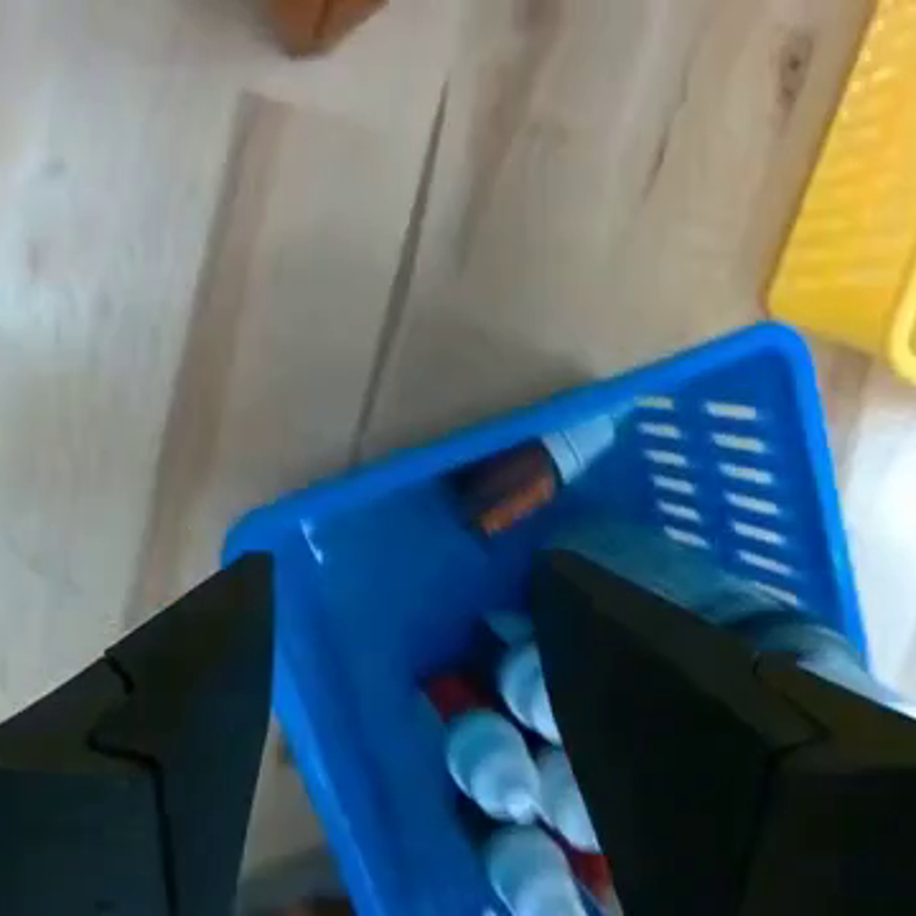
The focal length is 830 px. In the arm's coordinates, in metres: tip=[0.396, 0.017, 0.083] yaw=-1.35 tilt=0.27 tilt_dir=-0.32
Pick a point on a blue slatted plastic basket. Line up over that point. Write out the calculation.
Blue slatted plastic basket: at (731, 512)
Spot straight below the gripper: (333, 483)
Error right in the image ≈ 0.083 m
Error up in the image ≈ -0.002 m
Image right, in the arm's axes = (cos(yaw), sin(yaw)) = (cos(-1.35), sin(-1.35)) = (0.219, -0.976)
Image up, in the arm's axes = (-sin(yaw), cos(yaw)) = (0.976, 0.219)
Move = error right · image right + error up · image up = 0.083 · (0.219, -0.976) + (-0.002) · (0.976, 0.219) = (0.016, -0.081) m
New position = tip + move = (0.396, 0.017) + (0.016, -0.081) = (0.412, -0.064) m
Length of the move = √(0.016² + (-0.081)²) = 0.083 m
Lined up already (within 0.02 m)? 0.083 ≥ 0.02, so no
